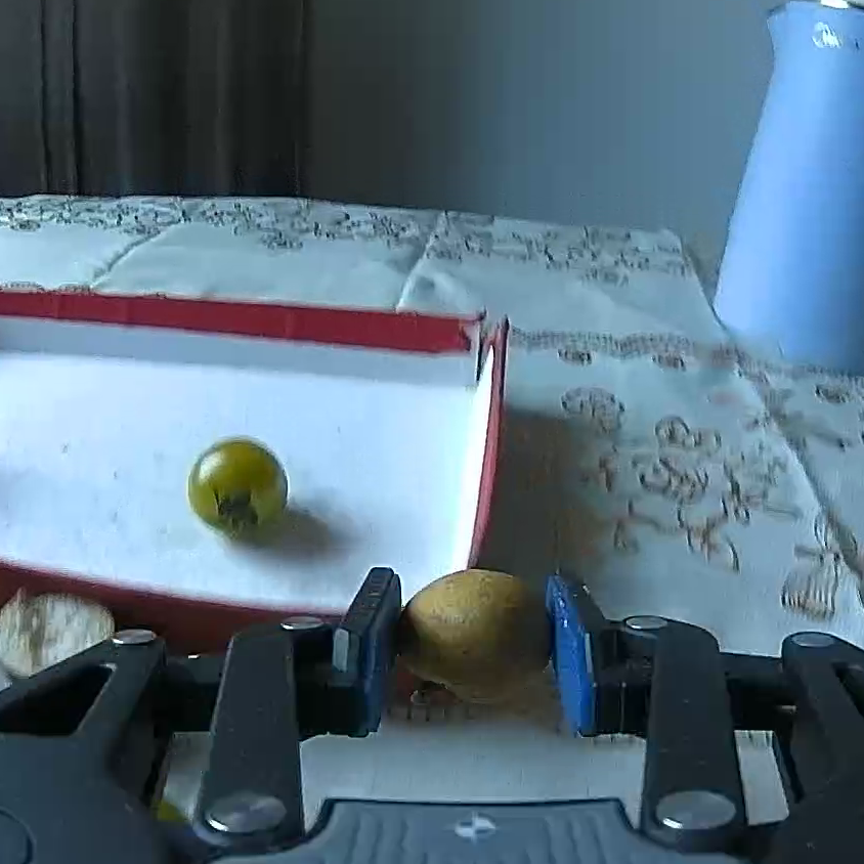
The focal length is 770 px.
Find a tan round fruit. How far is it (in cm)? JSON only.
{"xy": [476, 630], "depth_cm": 12.1}
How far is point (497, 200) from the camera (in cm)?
120.9
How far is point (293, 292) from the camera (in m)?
0.46
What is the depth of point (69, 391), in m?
0.33
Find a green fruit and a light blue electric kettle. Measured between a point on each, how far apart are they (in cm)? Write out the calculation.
Green fruit: pixel (236, 482), depth ~ 24.1 cm
Light blue electric kettle: pixel (834, 274), depth ~ 41.3 cm
Offset in the image plane ~ 30.6 cm
Depth offset = 41.3 - 24.1 = 17.2 cm
Total distance = sqrt(offset in the image plane**2 + depth offset**2) = sqrt(30.6**2 + 17.2**2) = 35.1 cm
